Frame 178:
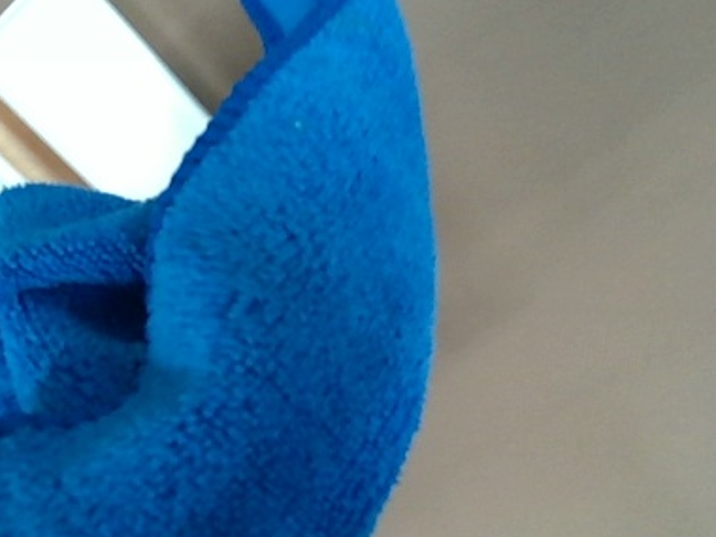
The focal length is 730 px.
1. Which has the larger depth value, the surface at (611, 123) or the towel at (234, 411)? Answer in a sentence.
In this photo, of the surface at (611, 123) and the towel at (234, 411), the more distant one is the surface at (611, 123).
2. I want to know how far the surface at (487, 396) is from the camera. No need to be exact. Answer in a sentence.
The camera is separated from the surface at (487, 396) by 41 cm.
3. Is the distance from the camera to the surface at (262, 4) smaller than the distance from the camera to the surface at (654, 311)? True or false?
true
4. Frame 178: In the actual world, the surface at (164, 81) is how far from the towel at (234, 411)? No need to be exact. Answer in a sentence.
The distance from the surface at (164, 81) to the towel at (234, 411) is 27 cm.
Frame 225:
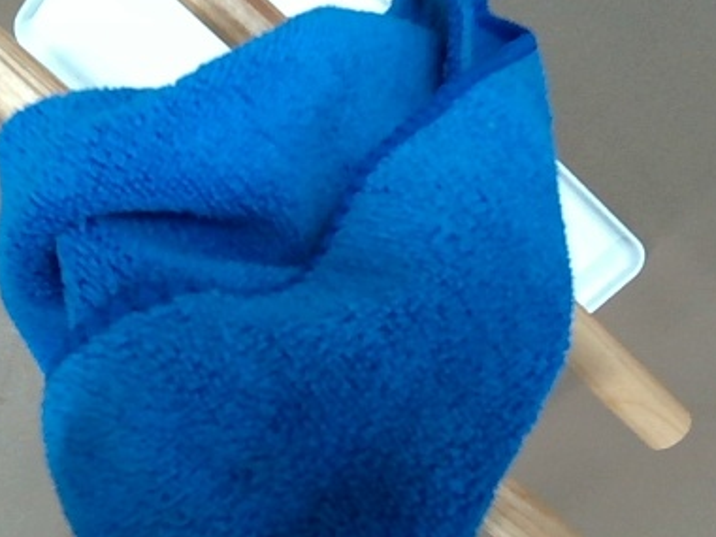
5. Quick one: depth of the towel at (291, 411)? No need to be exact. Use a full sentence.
The distance from the camera to the towel at (291, 411) comes out to 11 cm.
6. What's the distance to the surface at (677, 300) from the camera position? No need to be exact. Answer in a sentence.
Along the camera's viewing axis, the surface at (677, 300) is 30 cm out.
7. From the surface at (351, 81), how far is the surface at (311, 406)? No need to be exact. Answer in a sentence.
As the crow flies, the surface at (351, 81) to the surface at (311, 406) is 5 cm.
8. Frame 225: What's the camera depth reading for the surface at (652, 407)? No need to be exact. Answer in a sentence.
Measured from the camera, the surface at (652, 407) is 21 cm away.
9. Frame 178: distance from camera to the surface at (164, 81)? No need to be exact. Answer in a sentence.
The distance between the lens and the surface at (164, 81) is 33 cm.
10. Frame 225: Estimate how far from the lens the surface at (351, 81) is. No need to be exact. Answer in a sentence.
Measured from the camera, the surface at (351, 81) is 12 cm away.
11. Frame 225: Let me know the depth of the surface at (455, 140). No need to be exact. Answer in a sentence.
The estimated depth of the surface at (455, 140) from the camera is 12 cm.
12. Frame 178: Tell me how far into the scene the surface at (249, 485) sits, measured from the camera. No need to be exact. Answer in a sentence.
The camera is separated from the surface at (249, 485) by 8 cm.
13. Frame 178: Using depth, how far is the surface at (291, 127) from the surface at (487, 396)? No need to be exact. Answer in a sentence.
The real-world distance between the surface at (291, 127) and the surface at (487, 396) is approximately 33 cm.
